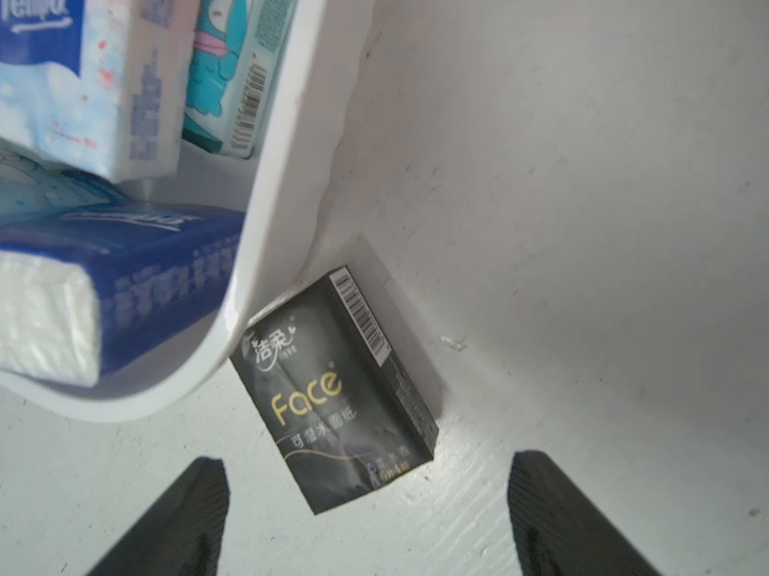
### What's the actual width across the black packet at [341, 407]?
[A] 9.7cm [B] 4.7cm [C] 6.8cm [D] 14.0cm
B

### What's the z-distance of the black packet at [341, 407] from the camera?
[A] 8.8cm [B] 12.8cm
B

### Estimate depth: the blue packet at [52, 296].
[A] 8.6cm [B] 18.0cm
A

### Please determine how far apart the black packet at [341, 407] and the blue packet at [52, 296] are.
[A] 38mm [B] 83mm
B

